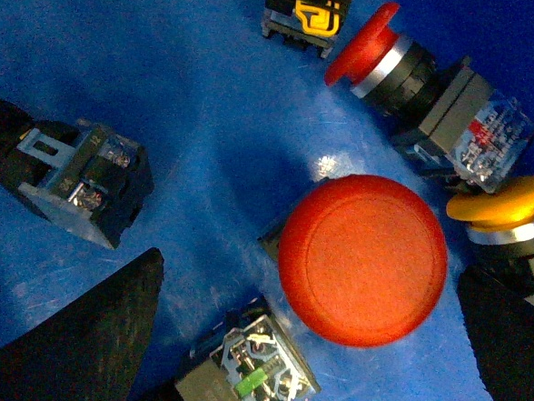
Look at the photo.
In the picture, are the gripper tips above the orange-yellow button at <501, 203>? No.
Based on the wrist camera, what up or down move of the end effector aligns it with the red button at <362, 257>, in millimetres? 18 mm up.
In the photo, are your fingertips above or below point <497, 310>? Above.
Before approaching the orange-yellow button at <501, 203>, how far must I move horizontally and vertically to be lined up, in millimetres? 70 mm to the right and 1 mm up.
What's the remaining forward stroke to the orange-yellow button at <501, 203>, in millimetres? 30 mm.
